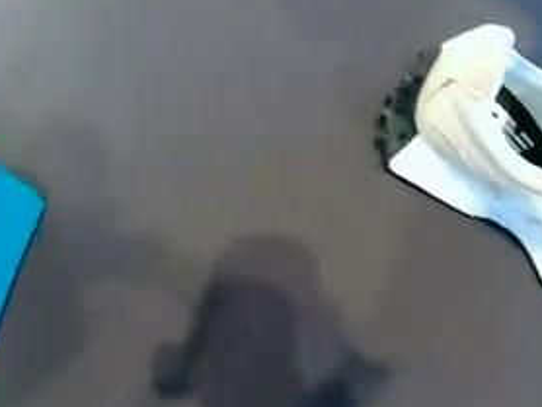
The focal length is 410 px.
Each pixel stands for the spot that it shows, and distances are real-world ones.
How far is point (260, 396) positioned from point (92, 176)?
0.187 metres

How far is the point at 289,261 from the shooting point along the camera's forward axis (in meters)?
0.260

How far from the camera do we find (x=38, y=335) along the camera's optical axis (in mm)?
236

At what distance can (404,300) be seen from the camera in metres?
0.258

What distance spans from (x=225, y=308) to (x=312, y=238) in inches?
2.83

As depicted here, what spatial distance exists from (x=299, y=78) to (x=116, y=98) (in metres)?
0.134

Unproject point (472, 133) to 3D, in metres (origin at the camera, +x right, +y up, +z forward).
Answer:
(0.111, 0.044, 0.210)

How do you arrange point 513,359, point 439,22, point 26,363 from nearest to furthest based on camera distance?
1. point 26,363
2. point 513,359
3. point 439,22

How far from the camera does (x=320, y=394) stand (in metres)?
0.238

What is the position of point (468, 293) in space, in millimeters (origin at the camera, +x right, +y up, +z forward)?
(140, -57, 262)

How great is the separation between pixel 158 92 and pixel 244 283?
15.2 cm

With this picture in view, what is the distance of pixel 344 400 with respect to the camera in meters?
0.238

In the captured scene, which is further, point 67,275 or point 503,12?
point 503,12

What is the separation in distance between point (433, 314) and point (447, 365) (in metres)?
0.037

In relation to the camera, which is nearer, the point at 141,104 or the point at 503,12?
the point at 141,104

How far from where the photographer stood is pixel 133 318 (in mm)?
244

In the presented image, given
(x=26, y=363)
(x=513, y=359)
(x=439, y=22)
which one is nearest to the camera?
(x=26, y=363)

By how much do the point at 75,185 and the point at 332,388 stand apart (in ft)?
0.727

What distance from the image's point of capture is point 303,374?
9.48 inches

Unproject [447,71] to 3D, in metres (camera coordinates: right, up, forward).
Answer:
(0.095, 0.077, 0.204)

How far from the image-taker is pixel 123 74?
29.3cm

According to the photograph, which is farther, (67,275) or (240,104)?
(240,104)

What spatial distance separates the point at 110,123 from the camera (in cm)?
28.1
